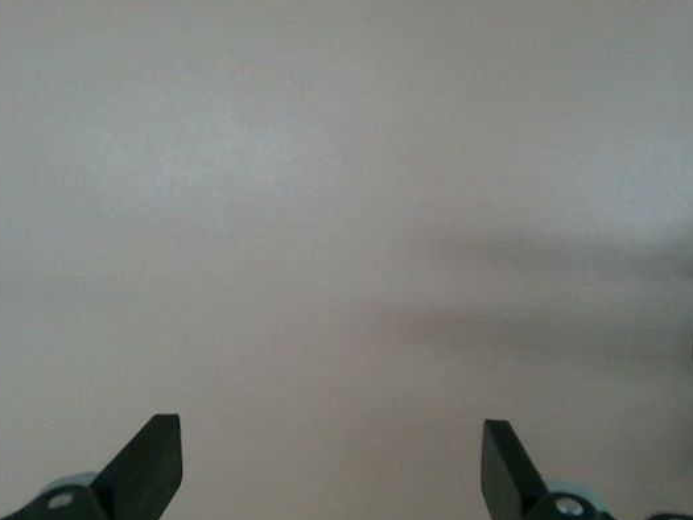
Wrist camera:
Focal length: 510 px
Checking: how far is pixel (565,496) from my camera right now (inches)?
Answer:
4 in.
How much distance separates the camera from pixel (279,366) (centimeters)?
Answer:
58 cm.
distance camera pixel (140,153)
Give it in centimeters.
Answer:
56 cm.
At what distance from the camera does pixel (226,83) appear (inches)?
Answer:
22 in.
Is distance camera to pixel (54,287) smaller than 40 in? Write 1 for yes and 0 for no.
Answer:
1
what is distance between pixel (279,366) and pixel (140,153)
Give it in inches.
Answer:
11 in.
